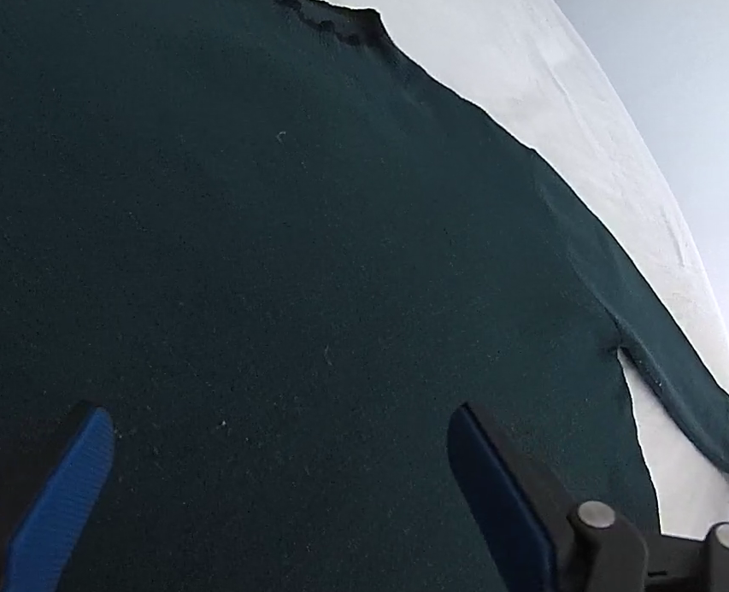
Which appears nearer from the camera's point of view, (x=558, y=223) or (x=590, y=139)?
(x=558, y=223)

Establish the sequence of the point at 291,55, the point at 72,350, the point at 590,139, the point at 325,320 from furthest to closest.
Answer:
the point at 590,139 > the point at 291,55 > the point at 325,320 > the point at 72,350

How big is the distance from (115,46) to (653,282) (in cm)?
54.6

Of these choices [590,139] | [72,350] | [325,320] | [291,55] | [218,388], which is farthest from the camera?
[590,139]

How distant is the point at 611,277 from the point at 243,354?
1.147 ft

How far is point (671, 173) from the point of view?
1462 mm

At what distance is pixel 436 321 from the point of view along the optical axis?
25.2 centimetres

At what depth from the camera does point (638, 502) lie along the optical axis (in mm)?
313

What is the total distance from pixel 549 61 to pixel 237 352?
0.67 meters

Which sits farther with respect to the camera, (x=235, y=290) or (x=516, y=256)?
(x=516, y=256)

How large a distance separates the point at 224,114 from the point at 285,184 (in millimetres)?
43

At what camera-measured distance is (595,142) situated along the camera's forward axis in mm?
605

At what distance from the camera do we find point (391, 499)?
195mm

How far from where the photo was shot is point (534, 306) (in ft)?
1.03

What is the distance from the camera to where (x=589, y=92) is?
71.6 cm

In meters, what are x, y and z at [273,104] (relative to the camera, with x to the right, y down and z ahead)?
(-0.043, -0.093, 0.243)

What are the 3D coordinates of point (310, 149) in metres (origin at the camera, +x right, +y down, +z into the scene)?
(-0.025, -0.070, 0.246)

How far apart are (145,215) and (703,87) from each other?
180.0cm

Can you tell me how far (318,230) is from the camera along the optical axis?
22.6cm

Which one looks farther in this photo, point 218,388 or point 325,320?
point 325,320

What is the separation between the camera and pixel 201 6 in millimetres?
250

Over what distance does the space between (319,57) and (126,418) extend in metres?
0.24

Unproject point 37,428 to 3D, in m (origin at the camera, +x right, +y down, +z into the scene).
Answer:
(-0.092, 0.040, 0.127)
